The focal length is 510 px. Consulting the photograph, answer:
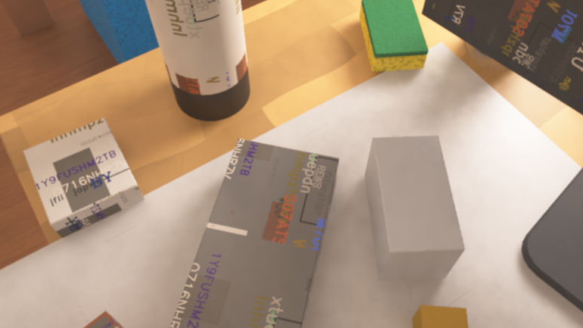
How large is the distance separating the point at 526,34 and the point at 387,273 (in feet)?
0.687

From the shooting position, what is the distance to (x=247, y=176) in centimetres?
42.1

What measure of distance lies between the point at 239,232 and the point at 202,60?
0.151 meters

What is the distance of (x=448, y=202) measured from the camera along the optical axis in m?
0.384

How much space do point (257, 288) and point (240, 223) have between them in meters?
0.053

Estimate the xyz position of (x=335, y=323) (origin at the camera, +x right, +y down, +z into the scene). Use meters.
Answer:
(0.034, 0.123, 0.396)

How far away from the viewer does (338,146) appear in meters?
0.486

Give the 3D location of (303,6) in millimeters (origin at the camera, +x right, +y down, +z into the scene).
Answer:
(15, -183, 595)

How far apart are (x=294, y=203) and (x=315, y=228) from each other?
0.090 feet

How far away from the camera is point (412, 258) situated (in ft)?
1.230

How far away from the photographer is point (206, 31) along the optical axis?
410 millimetres

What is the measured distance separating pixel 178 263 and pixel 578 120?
1.337ft

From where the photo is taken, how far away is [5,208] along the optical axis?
1.518 m

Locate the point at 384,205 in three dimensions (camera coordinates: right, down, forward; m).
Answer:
(0.070, 0.031, 0.383)

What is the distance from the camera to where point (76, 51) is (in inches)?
73.17

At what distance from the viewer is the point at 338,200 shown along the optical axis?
17.89 inches

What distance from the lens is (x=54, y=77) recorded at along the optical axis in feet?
5.875
